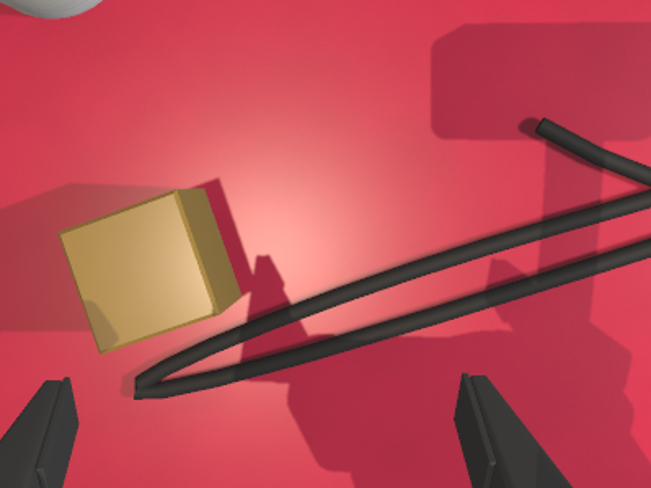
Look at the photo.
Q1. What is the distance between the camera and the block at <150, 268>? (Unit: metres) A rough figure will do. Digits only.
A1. 0.22

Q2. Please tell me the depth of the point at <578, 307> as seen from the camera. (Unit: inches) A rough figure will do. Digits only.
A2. 10

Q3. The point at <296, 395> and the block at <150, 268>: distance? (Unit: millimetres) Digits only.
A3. 70

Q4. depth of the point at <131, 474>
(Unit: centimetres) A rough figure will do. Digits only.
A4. 26

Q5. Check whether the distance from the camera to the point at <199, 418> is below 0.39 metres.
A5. yes

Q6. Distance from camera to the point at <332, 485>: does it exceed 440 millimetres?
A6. no

